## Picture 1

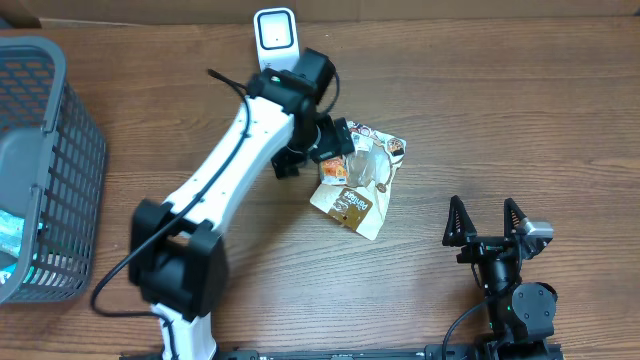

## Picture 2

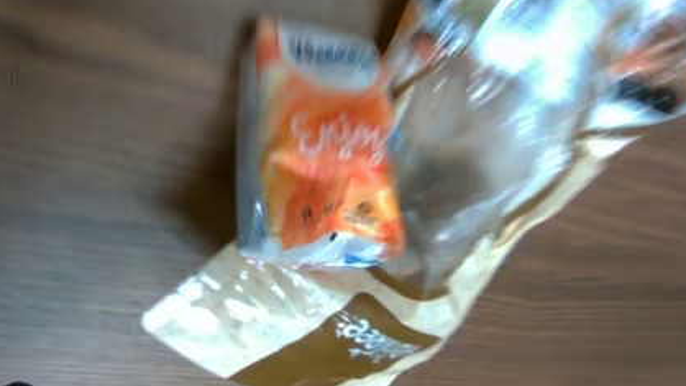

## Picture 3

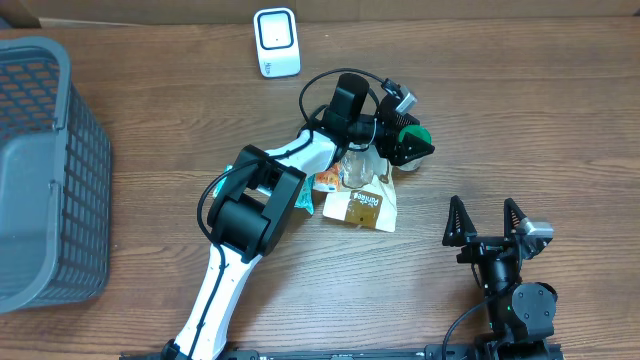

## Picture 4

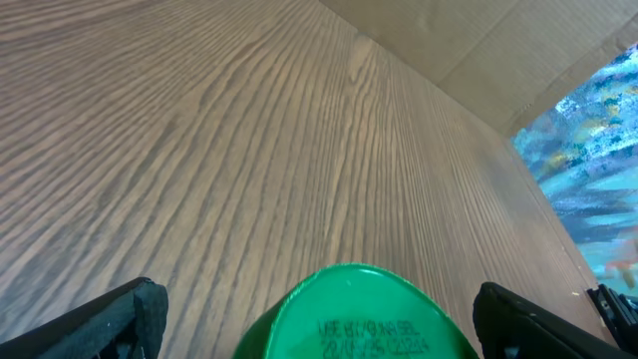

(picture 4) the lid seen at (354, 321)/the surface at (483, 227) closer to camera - the lid seen at (354, 321)
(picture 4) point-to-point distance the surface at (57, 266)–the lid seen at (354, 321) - 4.7 in
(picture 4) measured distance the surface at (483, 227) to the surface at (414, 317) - 12.3 in
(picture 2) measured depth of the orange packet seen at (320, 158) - 6.3 in
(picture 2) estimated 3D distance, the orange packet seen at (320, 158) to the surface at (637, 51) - 5.4 in
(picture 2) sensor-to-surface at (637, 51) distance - 8.4 in
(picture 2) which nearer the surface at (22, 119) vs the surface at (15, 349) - the surface at (22, 119)
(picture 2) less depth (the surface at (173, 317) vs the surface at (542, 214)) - the surface at (173, 317)
